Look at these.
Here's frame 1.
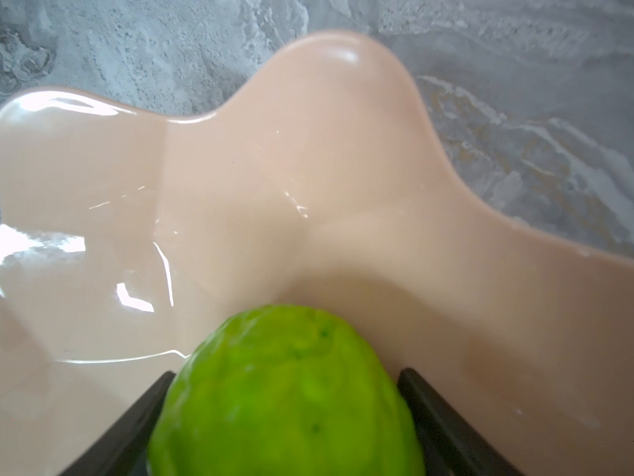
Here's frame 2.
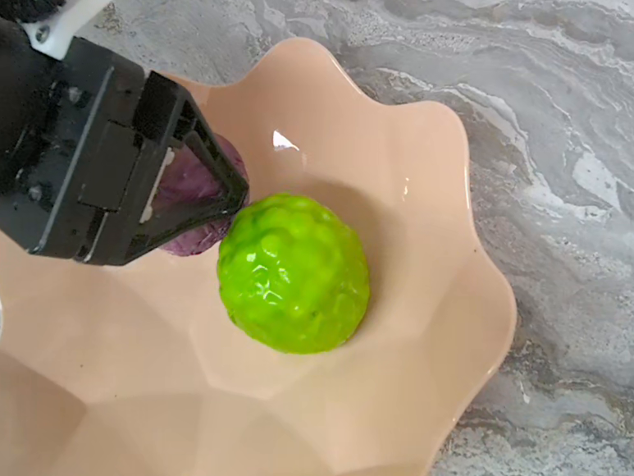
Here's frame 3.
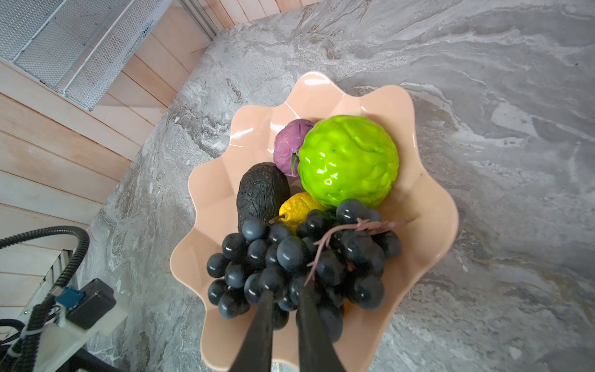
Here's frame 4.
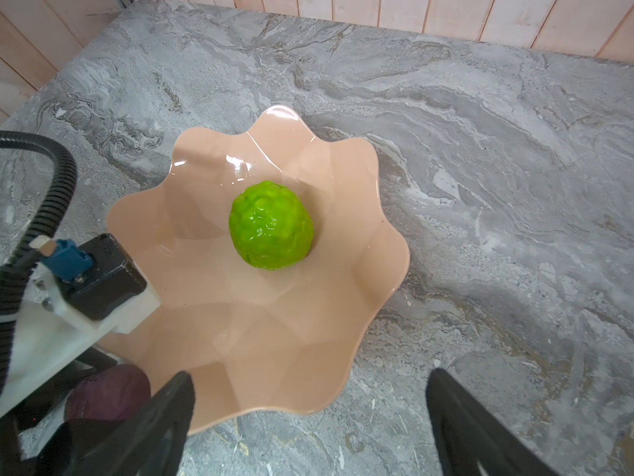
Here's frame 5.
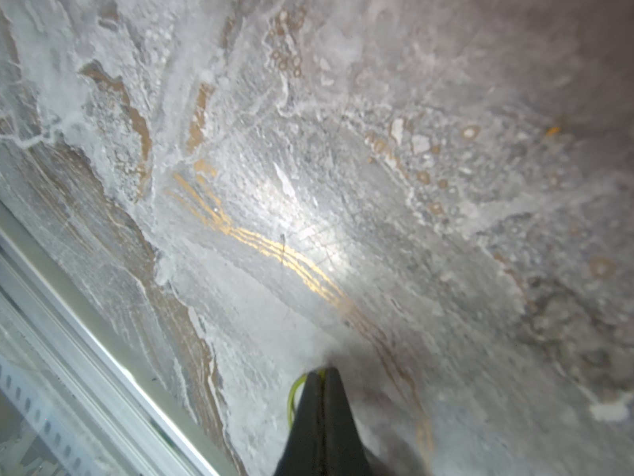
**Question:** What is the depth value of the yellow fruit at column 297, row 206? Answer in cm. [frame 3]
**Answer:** 17.4

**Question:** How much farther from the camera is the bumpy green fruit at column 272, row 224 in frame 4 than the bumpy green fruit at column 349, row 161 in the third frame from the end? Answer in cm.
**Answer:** 7.2

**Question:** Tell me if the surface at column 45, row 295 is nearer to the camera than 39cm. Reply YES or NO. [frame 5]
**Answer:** YES.

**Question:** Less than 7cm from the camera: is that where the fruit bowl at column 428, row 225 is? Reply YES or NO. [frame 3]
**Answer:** NO.

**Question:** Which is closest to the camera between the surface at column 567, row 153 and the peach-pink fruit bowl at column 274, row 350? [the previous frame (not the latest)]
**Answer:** peach-pink fruit bowl at column 274, row 350

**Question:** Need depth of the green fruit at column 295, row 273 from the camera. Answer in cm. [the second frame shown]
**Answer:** 24.0

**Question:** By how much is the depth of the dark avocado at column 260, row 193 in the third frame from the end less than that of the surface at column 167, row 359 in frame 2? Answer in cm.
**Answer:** 9.8

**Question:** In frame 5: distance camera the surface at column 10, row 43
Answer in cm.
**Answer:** 11.8

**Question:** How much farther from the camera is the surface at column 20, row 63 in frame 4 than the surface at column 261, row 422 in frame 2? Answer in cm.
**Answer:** 18.8

